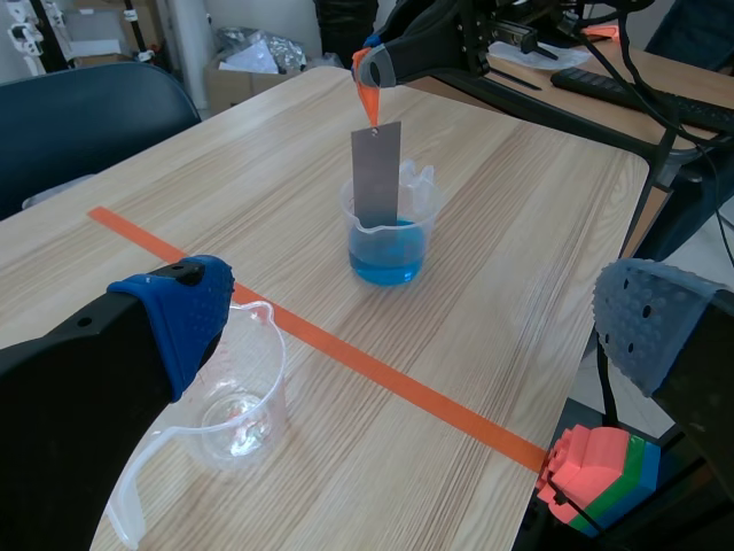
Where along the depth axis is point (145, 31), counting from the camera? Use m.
~2.000 metres
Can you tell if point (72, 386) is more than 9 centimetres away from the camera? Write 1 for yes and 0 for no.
0
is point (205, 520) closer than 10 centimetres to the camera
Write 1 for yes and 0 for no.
0
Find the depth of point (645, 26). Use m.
~1.476 metres
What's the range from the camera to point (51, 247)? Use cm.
~46.3 centimetres
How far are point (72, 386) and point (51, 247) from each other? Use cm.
~49.0 centimetres
